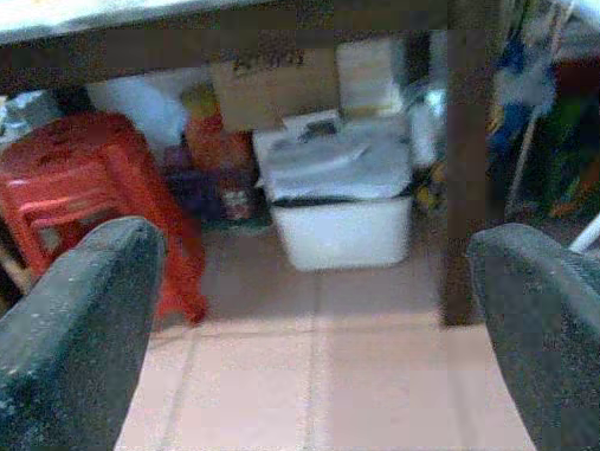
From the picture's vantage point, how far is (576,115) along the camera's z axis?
99.2 centimetres

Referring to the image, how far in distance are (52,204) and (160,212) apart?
0.192 meters

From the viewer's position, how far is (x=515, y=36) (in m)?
0.931

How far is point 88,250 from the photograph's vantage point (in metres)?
0.080

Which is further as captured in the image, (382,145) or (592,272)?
(382,145)

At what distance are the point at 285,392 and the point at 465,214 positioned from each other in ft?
1.522

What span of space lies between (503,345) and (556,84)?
42.19 inches

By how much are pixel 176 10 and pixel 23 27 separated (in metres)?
0.207

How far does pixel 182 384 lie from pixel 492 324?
955 millimetres

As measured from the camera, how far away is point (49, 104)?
128.8 cm

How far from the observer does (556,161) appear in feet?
3.308

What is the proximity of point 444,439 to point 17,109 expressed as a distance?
122.5 cm

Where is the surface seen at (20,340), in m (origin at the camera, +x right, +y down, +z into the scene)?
(-0.035, 0.014, 0.060)

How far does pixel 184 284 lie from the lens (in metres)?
1.021

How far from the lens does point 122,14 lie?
0.606m

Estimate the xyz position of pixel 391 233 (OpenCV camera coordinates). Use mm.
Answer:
(200, 18, 1055)

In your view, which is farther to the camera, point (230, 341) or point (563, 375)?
point (230, 341)

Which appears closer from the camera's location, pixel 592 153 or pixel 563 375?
pixel 563 375

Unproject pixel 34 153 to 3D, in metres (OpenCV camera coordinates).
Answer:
(-0.507, -0.138, 0.914)

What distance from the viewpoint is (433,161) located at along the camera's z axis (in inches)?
42.91

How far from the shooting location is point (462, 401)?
837 millimetres
